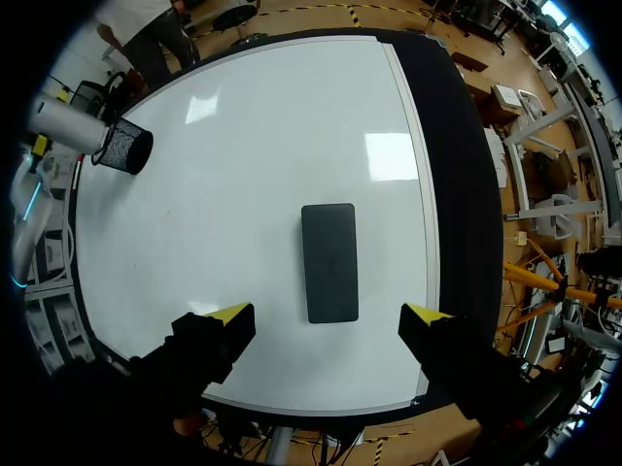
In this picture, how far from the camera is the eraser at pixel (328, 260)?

about 0.18m

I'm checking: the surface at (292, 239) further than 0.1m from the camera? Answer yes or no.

yes

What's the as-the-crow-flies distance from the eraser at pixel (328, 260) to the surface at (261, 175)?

about 0.12m

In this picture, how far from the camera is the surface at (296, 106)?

about 0.22m

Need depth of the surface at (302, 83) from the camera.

about 0.22m

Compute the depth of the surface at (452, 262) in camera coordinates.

about 0.21m

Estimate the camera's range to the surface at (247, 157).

about 0.22m

